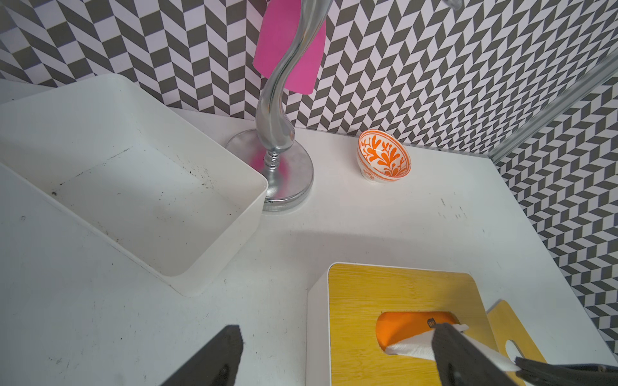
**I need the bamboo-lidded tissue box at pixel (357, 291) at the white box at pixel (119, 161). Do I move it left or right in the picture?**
Left.

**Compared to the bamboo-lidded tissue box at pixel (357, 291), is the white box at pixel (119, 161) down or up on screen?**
Up.

